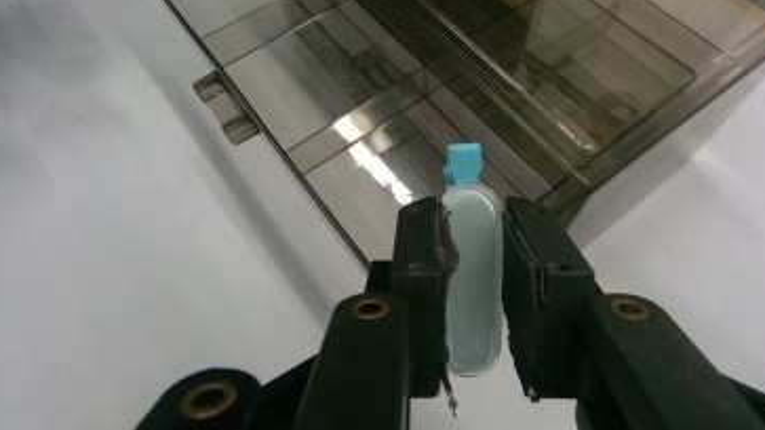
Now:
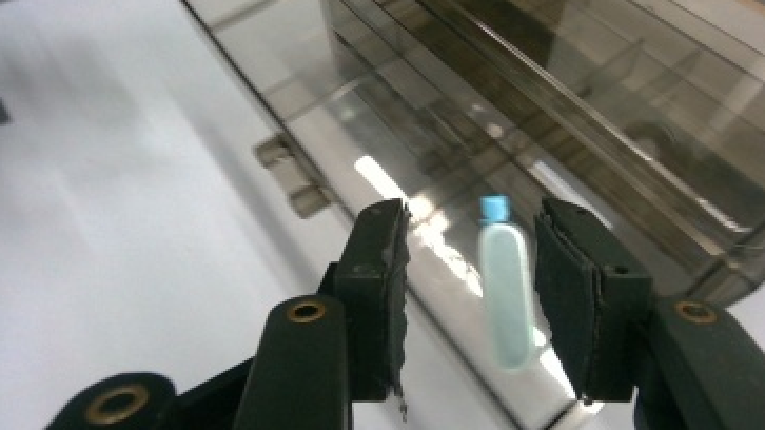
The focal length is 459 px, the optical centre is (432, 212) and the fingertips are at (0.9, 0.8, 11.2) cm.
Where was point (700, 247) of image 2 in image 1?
[558, 164]
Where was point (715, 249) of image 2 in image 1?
[568, 166]
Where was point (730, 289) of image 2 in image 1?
[576, 194]
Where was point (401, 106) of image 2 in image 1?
[339, 53]
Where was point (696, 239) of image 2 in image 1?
[556, 158]
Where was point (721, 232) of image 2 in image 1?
[576, 152]
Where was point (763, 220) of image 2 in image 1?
[611, 141]
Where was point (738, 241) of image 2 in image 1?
[588, 158]
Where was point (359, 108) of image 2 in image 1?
[301, 52]
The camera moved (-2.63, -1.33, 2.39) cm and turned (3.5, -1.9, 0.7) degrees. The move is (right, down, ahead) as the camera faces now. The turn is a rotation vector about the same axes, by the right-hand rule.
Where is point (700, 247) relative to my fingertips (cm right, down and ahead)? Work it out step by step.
Same point in image 1: (558, 164)
Lens distortion: small
With the camera's turn undone = (558, 164) rotated by (-3.5, 1.9, -0.7) degrees = (573, 190)
Disparity in x = 573 - 700 = -127 px
Pixels from centre = 573 - 432 = 141 px
Depth = (focal length × move right - pixels from centre × move ahead) / disparity = (459 × (-2.63) - 141 × 2.39) / (-127) = (-1207.17 - 336.99) / (-127) = -1544.16 / (-127) = 12.2 cm
Right of the camera = (x - centre x) × depth / focal length = (700 - 432) × 12.2 / 459 = 7.1 cm
Down from the camera = (y - centre y) × depth / focal length = (247 - 212) × 12.2 / 459 = 0.9 cm
From the fingertips = (right, down, depth) - fingertips = (7.1, 0.9, 12.2) - (0.9, 0.8, 11.2) = (6.2, 0.1, 1.0) cm
Between the fingers? no
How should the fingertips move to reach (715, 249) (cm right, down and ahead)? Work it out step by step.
Same point in image 1: (568, 166)
Lens distortion: small
With the camera's turn undone = (568, 166) rotated by (-3.5, 1.9, -0.7) degrees = (584, 192)
Disparity in x = 584 - 715 = -131 px
Pixels from centre = 584 - 432 = 152 px
Depth = (focal length × move right - pixels from centre × move ahead) / disparity = (459 × (-2.63) - 152 × 2.39) / (-131) = (-1207.17 - 363.28) / (-131) = -1570.45 / (-131) = 12.0 cm
Right of the camera = (x - centre x) × depth / focal length = (715 - 432) × 12.0 / 459 = 7.4 cm
Down from the camera = (y - centre y) × depth / focal length = (249 - 212) × 12.0 / 459 = 1.0 cm
From the fingertips = (right, down, depth) - fingertips = (7.4, 1.0, 12.0) - (0.9, 0.8, 11.2) = (6.5, 0.2, 0.8) cm
Between the fingers? no
